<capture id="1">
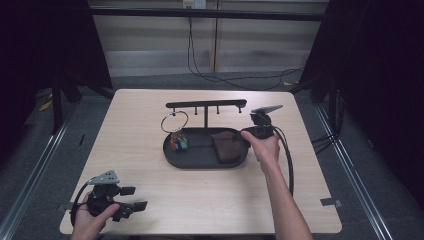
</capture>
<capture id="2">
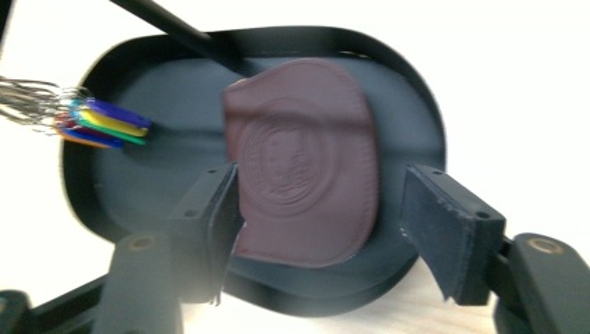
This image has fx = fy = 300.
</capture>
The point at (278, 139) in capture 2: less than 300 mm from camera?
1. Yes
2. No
1

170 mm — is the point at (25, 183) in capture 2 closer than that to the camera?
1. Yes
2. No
2

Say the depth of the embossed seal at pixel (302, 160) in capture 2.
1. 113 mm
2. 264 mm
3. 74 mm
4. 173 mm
4

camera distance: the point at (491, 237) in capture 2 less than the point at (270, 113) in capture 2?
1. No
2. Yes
2

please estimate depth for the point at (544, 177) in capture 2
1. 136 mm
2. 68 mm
1

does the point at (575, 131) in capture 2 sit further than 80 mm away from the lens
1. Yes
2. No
1

